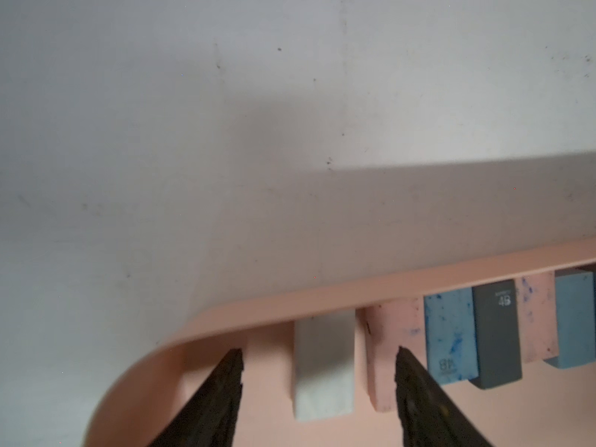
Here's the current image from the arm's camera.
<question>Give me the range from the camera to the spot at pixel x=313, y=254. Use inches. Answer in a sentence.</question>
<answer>The spot at pixel x=313, y=254 has a depth from the camera of 4.3 in.</answer>
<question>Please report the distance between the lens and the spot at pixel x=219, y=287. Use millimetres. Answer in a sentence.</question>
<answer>In camera coordinates, the spot at pixel x=219, y=287 has a depth of 104 mm.</answer>
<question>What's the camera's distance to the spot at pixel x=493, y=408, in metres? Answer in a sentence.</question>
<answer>The estimated depth of the spot at pixel x=493, y=408 from the camera is 0.125 m.</answer>
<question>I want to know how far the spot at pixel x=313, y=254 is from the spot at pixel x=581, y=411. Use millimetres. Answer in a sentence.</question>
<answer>The 3D distance between the spot at pixel x=313, y=254 and the spot at pixel x=581, y=411 comes to 184 mm.</answer>
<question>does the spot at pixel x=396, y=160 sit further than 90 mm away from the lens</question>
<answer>yes</answer>
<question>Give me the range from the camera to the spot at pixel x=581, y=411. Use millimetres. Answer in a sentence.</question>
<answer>The estimated depth of the spot at pixel x=581, y=411 from the camera is 135 mm.</answer>
